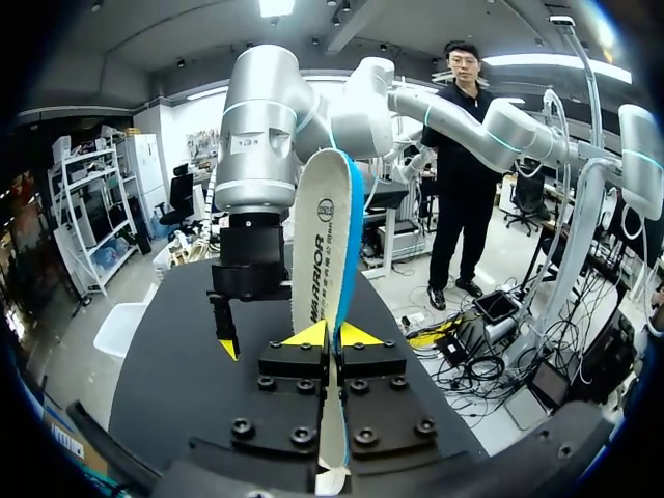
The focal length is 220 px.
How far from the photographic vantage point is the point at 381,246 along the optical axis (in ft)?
6.448

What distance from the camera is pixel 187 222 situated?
2949 mm

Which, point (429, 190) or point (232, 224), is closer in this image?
point (232, 224)

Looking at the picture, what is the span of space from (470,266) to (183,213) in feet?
11.648

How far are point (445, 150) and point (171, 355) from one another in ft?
4.612

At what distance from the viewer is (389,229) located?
1649mm

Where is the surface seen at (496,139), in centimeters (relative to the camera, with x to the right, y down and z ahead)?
(37.9, -24.4, 36.4)

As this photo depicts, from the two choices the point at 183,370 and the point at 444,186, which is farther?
the point at 444,186

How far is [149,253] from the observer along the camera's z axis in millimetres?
2508

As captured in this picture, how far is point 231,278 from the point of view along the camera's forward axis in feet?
0.564

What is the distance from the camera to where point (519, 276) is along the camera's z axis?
1583 mm

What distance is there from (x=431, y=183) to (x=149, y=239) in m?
4.394

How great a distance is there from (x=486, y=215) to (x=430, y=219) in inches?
47.40

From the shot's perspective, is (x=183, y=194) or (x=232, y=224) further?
(x=183, y=194)

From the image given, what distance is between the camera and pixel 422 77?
3.706 meters

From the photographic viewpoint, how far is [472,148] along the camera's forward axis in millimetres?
425

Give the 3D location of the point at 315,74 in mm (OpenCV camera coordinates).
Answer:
(-378, -3532, 3548)
